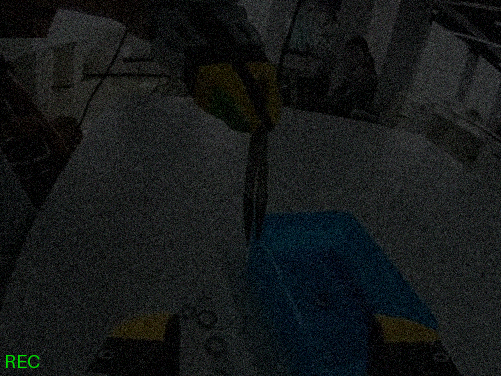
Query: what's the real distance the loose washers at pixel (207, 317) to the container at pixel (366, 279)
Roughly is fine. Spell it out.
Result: sixteen centimetres
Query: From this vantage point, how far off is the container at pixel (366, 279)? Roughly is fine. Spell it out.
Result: twenty-six centimetres
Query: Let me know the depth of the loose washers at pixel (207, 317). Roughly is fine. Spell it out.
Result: twenty-one centimetres
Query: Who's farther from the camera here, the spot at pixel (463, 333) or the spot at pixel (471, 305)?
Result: the spot at pixel (471, 305)
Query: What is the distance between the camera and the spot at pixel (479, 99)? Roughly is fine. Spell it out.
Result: four hundred seventeen centimetres
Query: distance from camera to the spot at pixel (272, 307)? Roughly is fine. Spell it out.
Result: twenty-two centimetres
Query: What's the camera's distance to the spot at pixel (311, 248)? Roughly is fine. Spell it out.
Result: thirty centimetres
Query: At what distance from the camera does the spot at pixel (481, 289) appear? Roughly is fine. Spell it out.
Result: twenty-seven centimetres
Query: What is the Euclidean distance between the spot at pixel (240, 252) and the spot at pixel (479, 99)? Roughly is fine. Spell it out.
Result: six hundred fifty-six centimetres
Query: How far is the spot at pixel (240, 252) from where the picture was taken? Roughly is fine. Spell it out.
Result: twenty-nine centimetres
